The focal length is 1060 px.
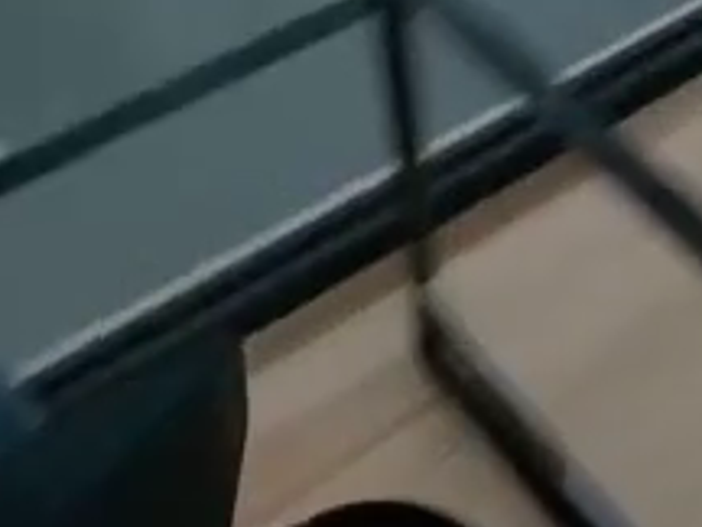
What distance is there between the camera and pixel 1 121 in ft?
5.83

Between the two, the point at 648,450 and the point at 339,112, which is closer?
the point at 648,450

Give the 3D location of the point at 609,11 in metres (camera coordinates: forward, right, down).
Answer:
(1.795, 0.457, -0.443)

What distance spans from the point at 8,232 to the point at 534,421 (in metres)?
1.42

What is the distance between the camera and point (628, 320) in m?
0.34

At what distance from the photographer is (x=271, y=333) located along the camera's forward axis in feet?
1.33

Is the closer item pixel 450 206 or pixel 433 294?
pixel 433 294

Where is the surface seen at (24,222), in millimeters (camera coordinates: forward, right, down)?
(1631, -479, -63)

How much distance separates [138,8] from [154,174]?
429mm

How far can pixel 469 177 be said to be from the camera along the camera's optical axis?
424 millimetres

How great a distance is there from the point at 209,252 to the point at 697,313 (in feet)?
4.11

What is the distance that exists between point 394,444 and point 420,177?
0.11 metres

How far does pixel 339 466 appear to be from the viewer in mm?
370

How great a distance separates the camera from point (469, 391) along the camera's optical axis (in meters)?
0.36

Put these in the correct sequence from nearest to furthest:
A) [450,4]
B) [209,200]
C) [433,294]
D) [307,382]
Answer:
[450,4], [433,294], [307,382], [209,200]

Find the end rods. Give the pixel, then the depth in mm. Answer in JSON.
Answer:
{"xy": [398, 105], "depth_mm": 283}

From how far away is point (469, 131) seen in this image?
43.8cm

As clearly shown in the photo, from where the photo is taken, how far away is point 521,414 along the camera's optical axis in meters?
0.33
